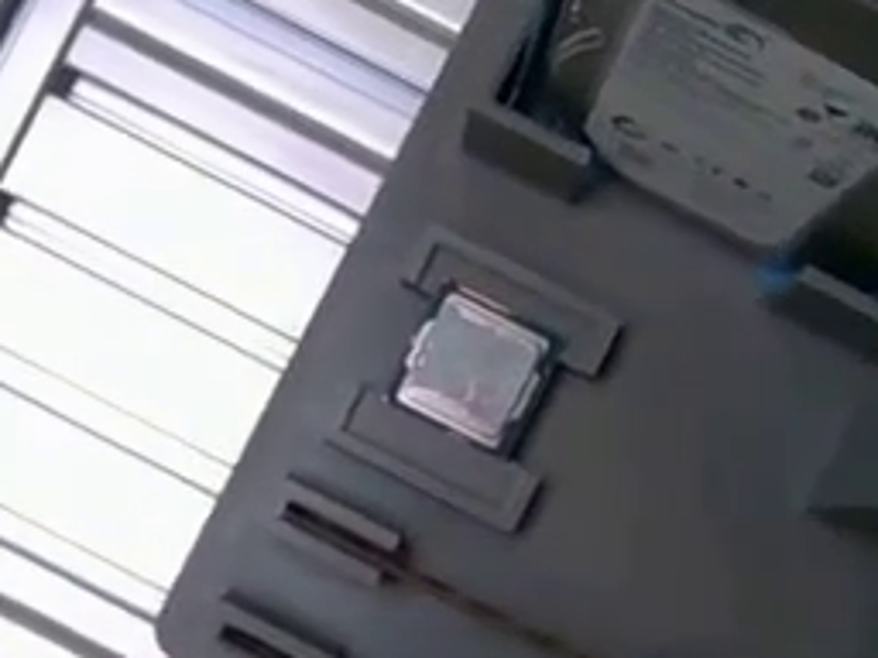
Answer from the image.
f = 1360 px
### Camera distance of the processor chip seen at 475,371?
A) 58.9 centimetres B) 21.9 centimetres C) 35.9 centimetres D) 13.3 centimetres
C)

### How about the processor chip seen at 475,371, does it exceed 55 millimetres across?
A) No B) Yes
A)

